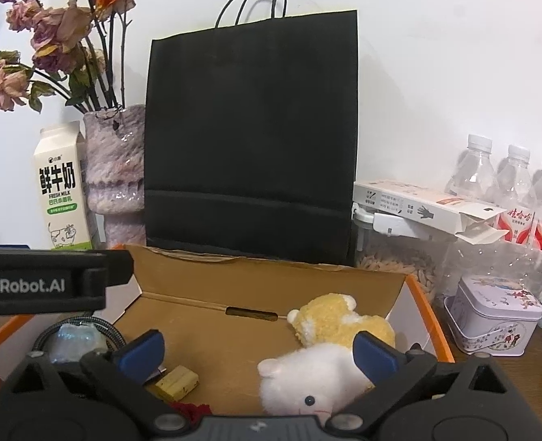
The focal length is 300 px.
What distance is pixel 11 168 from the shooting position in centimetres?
64.9

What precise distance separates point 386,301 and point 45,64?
48.7 centimetres

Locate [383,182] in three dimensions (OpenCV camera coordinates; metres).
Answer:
(0.134, -0.048, 0.342)

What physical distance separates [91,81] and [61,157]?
11.6 cm

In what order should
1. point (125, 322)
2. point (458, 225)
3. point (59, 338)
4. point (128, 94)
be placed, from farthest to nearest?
1. point (128, 94)
2. point (125, 322)
3. point (458, 225)
4. point (59, 338)

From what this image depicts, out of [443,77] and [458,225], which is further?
[443,77]

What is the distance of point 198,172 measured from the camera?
1.089 ft

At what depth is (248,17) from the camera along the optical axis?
36.8 centimetres

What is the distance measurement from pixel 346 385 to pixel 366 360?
0.09 meters

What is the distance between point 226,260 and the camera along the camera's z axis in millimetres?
308

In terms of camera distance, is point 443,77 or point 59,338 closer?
point 59,338

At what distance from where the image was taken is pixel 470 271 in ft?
1.01

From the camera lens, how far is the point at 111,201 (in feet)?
1.20

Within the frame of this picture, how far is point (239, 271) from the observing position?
0.31 m

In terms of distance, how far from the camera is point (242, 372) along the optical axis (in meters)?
0.24

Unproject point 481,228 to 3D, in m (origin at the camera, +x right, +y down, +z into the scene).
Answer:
(0.184, 0.000, 0.217)

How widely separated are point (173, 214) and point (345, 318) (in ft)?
0.77

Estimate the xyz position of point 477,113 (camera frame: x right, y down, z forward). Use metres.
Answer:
(0.268, -0.150, 0.309)

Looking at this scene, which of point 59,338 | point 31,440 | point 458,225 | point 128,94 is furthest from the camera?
point 128,94

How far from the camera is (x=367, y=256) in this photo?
1.011ft

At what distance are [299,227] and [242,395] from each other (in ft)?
0.56

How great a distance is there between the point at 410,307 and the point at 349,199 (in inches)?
4.58

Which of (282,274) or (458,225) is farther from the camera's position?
(282,274)
